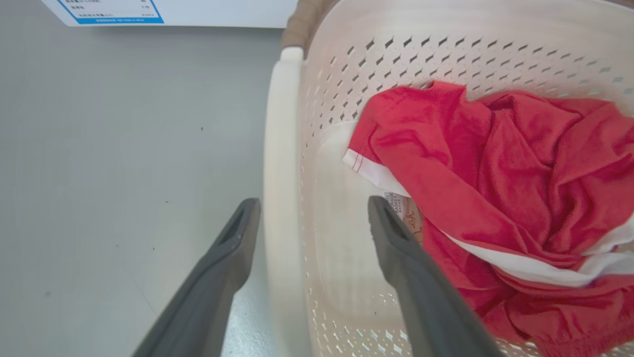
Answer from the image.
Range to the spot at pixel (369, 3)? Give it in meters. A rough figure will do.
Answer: It's 0.14 m away.
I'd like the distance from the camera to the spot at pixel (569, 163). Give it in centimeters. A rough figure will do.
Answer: Approximately 19 cm.
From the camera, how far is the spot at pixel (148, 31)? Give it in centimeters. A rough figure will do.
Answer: It's 25 cm away.
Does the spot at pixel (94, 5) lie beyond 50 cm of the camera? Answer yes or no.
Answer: No.
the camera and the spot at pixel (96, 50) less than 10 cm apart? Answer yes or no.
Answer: No.
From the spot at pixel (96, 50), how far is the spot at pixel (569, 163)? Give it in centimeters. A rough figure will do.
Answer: Roughly 39 cm.
